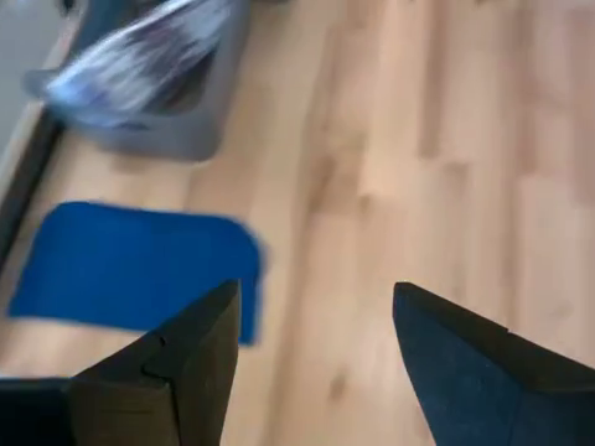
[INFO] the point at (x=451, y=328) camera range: 7.8 cm
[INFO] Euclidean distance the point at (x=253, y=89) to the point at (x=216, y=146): 7.2 cm
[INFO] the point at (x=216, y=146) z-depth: 34.6 cm
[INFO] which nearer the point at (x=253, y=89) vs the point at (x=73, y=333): the point at (x=73, y=333)
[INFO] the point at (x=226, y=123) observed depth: 35.5 cm
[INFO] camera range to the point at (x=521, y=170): 35.2 cm
